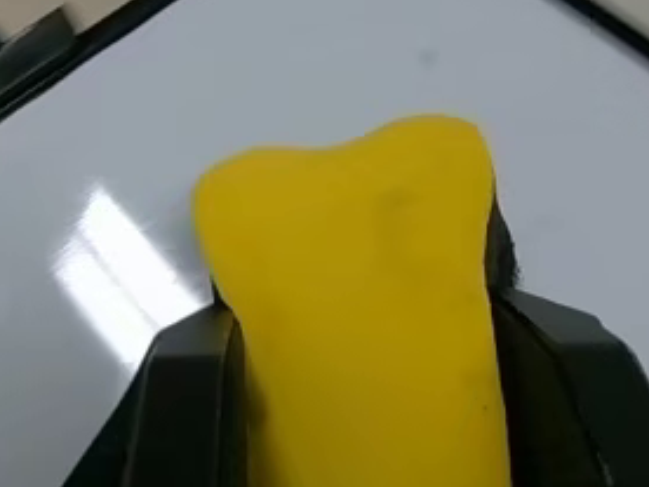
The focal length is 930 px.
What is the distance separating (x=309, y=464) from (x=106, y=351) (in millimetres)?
46

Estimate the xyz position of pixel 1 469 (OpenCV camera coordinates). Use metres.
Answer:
(-0.040, 0.028, 0.112)

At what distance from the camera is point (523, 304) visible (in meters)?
0.095

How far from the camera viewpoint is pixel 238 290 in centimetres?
9.7

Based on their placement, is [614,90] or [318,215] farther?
[614,90]

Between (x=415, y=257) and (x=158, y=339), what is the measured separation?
1.07 inches

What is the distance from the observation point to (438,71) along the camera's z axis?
0.141 meters

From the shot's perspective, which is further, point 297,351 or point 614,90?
point 614,90

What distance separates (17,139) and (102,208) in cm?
1.8

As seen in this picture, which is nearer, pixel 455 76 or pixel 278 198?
pixel 278 198

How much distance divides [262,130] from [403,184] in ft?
0.134

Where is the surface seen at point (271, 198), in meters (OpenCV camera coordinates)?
(-0.006, -0.005, 0.103)

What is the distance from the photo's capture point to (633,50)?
142mm

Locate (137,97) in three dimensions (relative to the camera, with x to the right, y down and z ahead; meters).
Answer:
(-0.028, -0.022, 0.139)

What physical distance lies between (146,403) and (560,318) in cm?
4.1

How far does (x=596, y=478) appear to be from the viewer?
69mm

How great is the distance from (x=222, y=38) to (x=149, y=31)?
1.2cm

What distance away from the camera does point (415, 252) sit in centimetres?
9.6

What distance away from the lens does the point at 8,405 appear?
0.382ft

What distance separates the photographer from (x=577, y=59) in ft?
0.463

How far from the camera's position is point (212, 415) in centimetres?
7.5
